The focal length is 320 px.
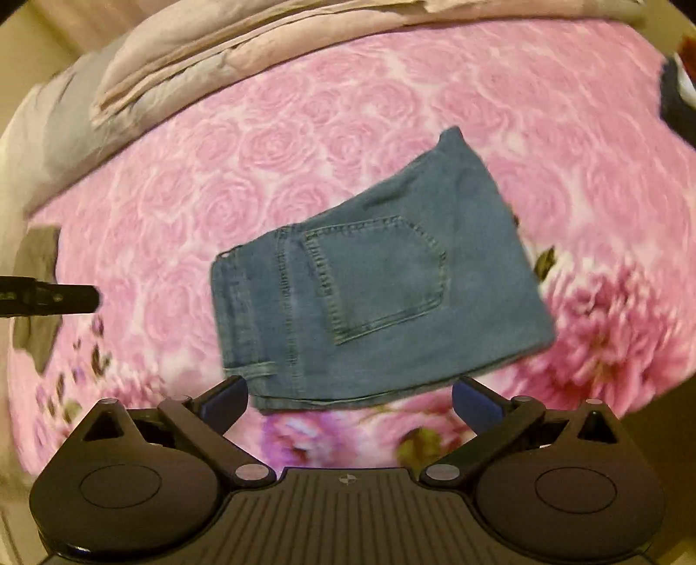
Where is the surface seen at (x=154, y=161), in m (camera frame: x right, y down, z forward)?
(-0.377, -0.277, 0.513)

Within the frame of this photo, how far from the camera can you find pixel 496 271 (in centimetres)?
29.3

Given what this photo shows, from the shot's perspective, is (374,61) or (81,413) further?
(374,61)

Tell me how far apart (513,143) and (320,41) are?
0.41 meters

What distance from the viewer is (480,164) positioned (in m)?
0.33

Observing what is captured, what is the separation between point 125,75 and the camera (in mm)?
435

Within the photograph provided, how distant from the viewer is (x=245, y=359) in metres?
0.29

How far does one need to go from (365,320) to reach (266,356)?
97mm

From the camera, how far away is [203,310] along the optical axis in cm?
38.2

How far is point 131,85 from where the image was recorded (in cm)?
45.7

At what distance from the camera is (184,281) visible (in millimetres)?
404

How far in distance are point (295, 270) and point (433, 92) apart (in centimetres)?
35.5

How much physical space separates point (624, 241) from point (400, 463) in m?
0.37

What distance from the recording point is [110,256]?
46.7 centimetres

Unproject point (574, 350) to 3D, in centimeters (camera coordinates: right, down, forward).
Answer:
(23.2, 4.8, 27.3)

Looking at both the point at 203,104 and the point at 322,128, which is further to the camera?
the point at 203,104

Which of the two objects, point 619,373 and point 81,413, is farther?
point 81,413

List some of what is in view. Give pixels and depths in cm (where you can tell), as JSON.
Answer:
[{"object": "grey cloth", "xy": [38, 336]}, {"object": "jeans", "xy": [375, 282], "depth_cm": 29.7}]
